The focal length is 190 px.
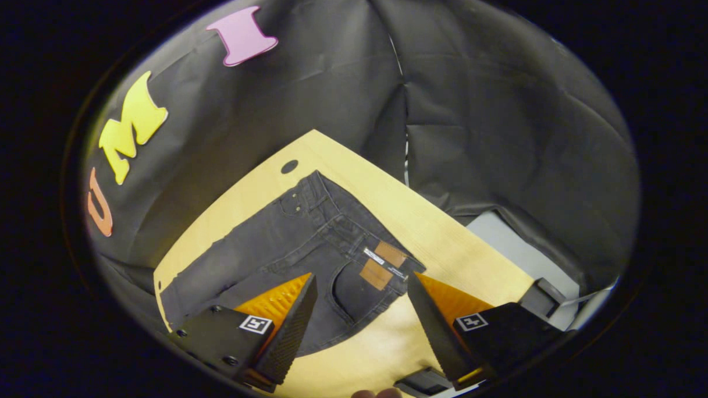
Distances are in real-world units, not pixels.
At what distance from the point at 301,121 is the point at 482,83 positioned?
0.670 meters

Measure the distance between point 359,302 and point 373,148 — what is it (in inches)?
25.48

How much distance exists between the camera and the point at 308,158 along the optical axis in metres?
0.471

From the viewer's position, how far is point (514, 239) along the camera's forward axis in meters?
0.831

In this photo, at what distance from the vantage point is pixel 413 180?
1.008 m

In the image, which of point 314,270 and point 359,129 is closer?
point 314,270

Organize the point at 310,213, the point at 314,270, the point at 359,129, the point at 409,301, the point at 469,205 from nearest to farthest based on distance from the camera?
the point at 409,301, the point at 314,270, the point at 310,213, the point at 359,129, the point at 469,205

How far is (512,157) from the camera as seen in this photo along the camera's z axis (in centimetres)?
59.1

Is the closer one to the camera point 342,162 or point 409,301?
point 409,301

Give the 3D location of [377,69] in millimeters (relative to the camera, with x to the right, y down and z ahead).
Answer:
(78, -501, 484)

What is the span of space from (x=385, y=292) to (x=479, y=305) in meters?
0.143

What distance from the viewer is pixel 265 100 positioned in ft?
1.337

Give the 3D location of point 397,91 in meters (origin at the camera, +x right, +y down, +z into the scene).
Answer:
(0.161, -0.462, 0.577)

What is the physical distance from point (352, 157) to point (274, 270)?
12.33 inches

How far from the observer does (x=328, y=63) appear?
413 mm

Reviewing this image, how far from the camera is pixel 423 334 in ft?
0.502

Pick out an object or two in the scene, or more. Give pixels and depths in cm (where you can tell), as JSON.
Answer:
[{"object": "dark box", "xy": [540, 295]}, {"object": "light wooden table", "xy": [441, 242], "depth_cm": 23.1}]

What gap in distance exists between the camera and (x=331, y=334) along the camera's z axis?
175 mm
